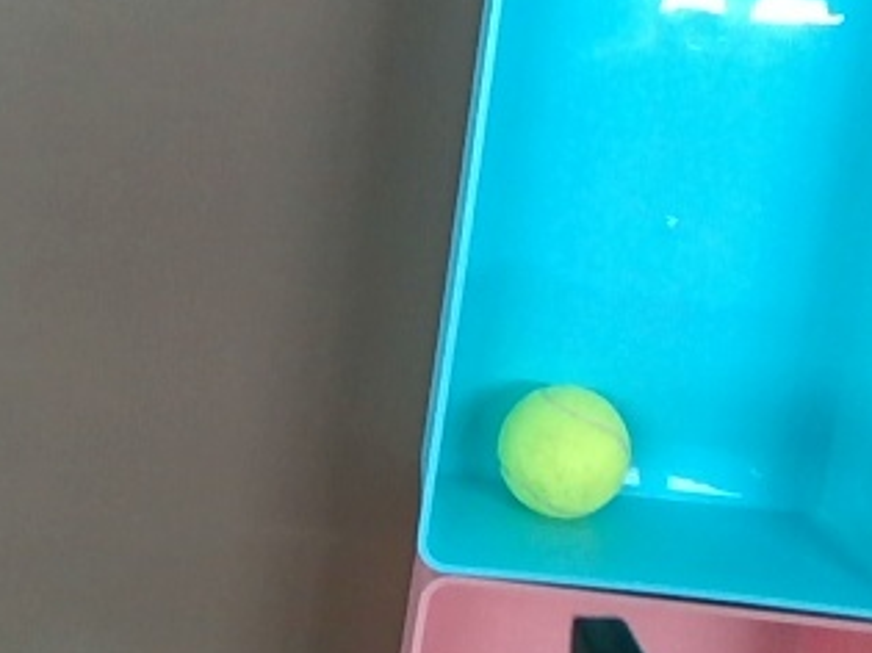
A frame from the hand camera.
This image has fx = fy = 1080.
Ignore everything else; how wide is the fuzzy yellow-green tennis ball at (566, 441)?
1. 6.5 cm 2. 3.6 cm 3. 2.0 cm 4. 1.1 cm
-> 1
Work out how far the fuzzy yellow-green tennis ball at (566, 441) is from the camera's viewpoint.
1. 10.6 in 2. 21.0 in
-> 2
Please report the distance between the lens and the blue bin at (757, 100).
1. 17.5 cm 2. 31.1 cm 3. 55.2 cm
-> 3
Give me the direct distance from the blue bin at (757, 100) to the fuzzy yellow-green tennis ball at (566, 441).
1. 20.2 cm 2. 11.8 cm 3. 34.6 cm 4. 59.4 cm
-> 1
